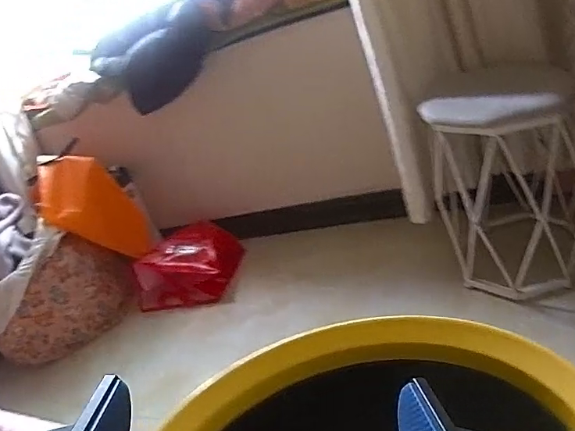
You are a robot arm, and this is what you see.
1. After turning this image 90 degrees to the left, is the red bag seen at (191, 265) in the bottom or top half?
bottom
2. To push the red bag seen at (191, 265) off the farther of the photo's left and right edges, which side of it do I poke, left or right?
left
